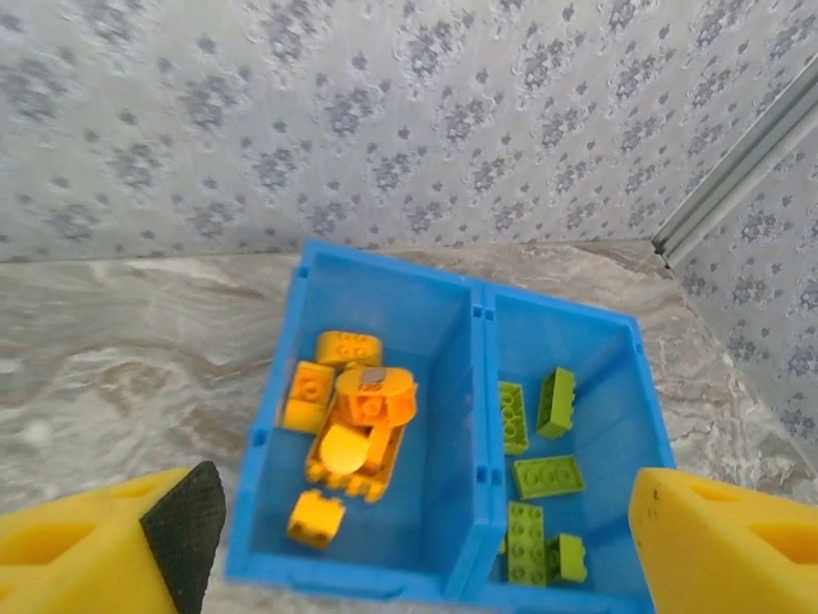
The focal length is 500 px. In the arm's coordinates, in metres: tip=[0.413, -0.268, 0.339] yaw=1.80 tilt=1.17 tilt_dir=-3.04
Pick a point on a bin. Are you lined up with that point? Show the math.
Bin: pixel (344, 571)
Going straight down, the gripper lands: below the picture
Error right in the picture ≈ 0.027 m
Error up in the picture ≈ 0.046 m
Picture right, in the arm's axes = (cos(yaw), sin(yaw)) = (cos(1.80), sin(1.80)) = (-0.227, 0.974)
Picture up, in the arm's axes = (-sin(yaw), cos(yaw)) = (-0.974, -0.227)
Move = error right × picture right + error up × picture up = 0.027 × (-0.227, 0.974) + 0.046 × (-0.974, -0.227) = (-0.051, 0.016) m
Goal = tip + move = (0.413, -0.268) + (-0.051, 0.016) = (0.362, -0.252) m
Length of the move = √((-0.051)² + 0.016²) = 0.053 m
Lined up (within 0.02 m)? 0.053 ≥ 0.02, so no
